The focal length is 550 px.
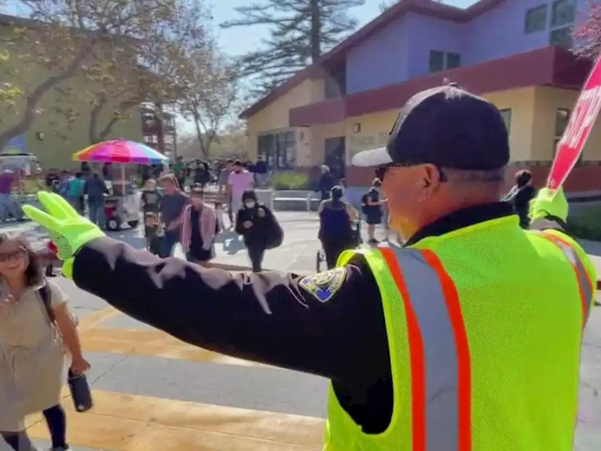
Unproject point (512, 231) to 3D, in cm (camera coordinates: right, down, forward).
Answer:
(42, 1, 111)

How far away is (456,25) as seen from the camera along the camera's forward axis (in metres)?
20.0

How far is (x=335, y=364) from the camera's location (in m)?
0.99

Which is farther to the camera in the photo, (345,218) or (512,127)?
(512,127)

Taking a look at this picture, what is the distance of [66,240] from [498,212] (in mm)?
927

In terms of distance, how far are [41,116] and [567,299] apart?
1222 inches

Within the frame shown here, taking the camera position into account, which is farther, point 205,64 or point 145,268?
point 205,64

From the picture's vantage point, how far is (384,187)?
48.5 inches

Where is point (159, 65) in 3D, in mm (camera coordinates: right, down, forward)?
(-4882, -5530, 18769)

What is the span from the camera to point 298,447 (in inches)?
135

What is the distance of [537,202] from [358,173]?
51.4 ft

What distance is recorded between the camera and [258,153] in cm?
2700

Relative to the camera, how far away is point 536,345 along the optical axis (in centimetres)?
106

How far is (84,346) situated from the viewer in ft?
17.3

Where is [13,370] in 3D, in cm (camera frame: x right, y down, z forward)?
(-149, 75, 277)

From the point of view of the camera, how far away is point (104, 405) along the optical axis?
3.99 metres

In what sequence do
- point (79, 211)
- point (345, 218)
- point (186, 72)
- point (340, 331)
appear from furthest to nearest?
point (186, 72)
point (79, 211)
point (345, 218)
point (340, 331)

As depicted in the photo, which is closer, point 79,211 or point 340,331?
point 340,331

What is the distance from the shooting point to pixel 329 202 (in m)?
7.55

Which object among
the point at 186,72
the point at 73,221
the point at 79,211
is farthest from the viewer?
the point at 186,72

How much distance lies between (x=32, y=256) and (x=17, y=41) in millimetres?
16053

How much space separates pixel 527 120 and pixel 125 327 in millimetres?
11312

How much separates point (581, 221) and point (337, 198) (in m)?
6.72
